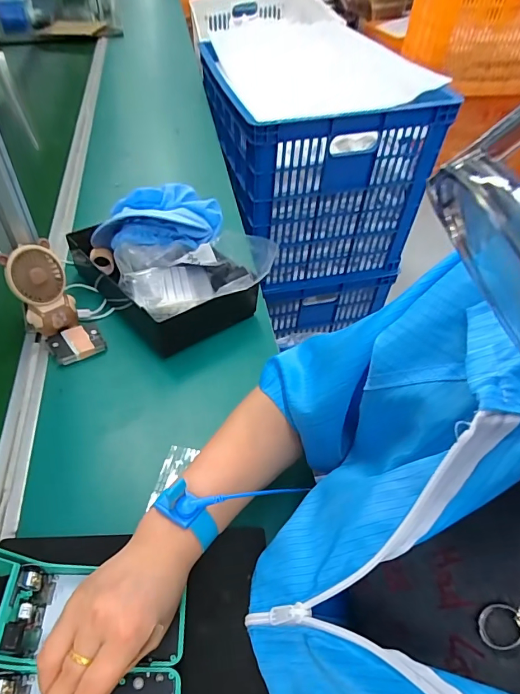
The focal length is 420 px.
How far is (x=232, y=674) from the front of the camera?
27.0cm

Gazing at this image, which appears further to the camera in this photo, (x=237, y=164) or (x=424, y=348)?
(x=237, y=164)

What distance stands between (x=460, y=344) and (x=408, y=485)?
0.082 meters

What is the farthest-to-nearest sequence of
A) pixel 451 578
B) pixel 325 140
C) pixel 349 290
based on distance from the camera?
pixel 349 290
pixel 325 140
pixel 451 578

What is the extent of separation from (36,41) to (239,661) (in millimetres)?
1968

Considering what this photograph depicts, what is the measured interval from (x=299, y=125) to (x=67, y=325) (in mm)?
673

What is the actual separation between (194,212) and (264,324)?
0.177m

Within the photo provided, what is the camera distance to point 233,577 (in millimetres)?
325

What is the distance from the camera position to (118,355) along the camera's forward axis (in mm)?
538

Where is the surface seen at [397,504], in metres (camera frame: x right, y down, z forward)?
(0.070, 0.083, 0.208)

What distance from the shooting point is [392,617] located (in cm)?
20.2

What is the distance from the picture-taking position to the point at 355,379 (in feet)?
1.017

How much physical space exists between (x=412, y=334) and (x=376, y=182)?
0.974 metres

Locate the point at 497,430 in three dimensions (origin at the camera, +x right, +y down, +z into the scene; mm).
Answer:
(94, 37, 175)

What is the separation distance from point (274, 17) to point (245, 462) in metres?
2.035

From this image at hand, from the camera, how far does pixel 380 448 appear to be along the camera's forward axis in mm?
281

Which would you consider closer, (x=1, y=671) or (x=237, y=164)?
(x=1, y=671)

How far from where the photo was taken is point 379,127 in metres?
1.066

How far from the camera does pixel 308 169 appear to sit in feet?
3.552

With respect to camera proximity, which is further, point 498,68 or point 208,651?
point 498,68

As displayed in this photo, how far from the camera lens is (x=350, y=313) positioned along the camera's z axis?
1.371m

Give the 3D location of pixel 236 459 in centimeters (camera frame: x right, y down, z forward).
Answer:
(-2.1, 10.0, 34.4)

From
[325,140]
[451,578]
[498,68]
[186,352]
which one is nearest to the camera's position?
[451,578]
